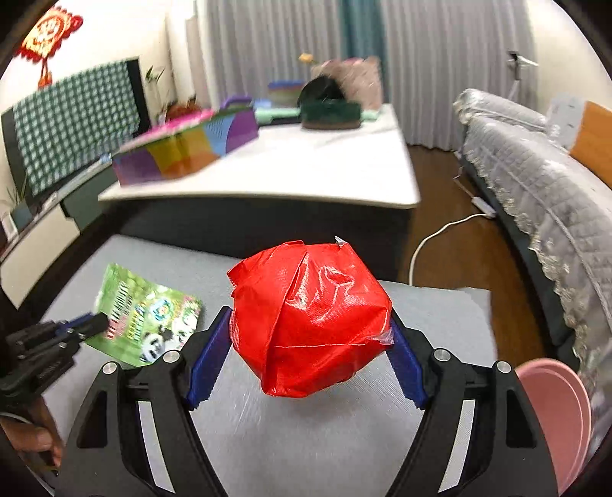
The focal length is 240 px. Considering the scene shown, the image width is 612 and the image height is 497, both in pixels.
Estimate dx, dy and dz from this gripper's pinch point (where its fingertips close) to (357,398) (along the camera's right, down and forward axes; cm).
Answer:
(4.2, 8.5, 3.4)

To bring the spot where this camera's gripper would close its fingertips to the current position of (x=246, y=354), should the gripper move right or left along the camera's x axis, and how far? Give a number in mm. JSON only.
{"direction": "left", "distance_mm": 27}

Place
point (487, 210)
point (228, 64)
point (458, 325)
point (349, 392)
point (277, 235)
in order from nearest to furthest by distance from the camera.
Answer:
point (349, 392) → point (458, 325) → point (277, 235) → point (487, 210) → point (228, 64)

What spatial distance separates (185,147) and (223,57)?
86.40 inches

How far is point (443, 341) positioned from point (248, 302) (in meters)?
0.192

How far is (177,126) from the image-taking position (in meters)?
0.314

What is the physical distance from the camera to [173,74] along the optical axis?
134.4 cm

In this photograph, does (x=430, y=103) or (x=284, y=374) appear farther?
(x=430, y=103)

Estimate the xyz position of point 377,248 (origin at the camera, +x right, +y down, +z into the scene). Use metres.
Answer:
(0.074, -0.003, 0.235)

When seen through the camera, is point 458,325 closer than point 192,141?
Yes

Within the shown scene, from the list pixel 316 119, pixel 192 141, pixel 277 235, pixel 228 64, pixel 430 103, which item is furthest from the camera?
pixel 228 64

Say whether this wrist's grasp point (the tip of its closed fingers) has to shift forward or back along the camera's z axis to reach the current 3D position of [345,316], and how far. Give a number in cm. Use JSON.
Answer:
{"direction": "back", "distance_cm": 3.8}

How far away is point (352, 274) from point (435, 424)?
72mm

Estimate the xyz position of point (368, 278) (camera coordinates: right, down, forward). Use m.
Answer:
(0.029, 0.012, 0.105)

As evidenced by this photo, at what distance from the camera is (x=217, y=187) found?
0.260 metres

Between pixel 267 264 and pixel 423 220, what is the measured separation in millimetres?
934

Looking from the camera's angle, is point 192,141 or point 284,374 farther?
point 192,141

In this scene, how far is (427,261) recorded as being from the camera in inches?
27.53

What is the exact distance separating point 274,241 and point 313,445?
0.214 meters

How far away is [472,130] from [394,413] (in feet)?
4.912

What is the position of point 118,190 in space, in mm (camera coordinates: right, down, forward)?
(-387, -126, 358)

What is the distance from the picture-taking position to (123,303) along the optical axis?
0.186 m

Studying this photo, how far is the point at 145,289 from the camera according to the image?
0.215m

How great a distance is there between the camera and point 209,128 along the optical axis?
12.44 inches

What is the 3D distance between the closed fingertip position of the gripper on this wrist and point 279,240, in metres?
0.149

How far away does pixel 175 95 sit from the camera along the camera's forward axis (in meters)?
1.463

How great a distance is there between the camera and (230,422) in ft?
0.498
